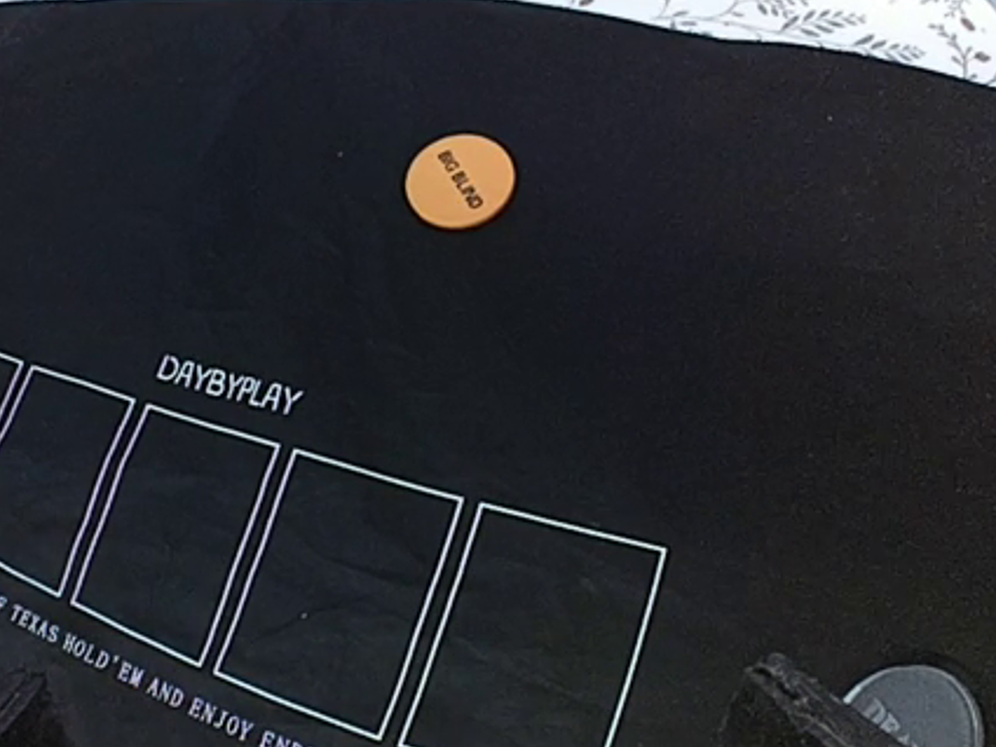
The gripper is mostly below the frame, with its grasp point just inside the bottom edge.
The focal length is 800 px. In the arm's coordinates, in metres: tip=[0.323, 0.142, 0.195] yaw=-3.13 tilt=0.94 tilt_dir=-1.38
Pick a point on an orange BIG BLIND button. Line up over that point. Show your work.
Orange BIG BLIND button: pixel (462, 176)
Going straight down, the gripper lands at: (527, 701)
Gap right in the image ≈ -0.008 m
Gap up in the image ≈ 0.218 m
Image right, in the arm's axes = (cos(yaw), sin(yaw)) = (cos(-3.13), sin(-3.13)) = (-1.000, -0.012)
Image up, in the arm's axes = (-sin(yaw), cos(yaw)) = (0.012, -1.000)
Move = gap right × image right + gap up × image up = -0.008 × (-1.000, -0.012) + 0.218 × (0.012, -1.000) = (0.011, -0.218) m
Target = tip + move = (0.323, 0.142) + (0.011, -0.218) = (0.334, -0.076) m
Length of the move = √(0.011² + (-0.218)²) = 0.218 m
Lined up before moving (within 0.02 m)? 0.218 ≥ 0.02, so no
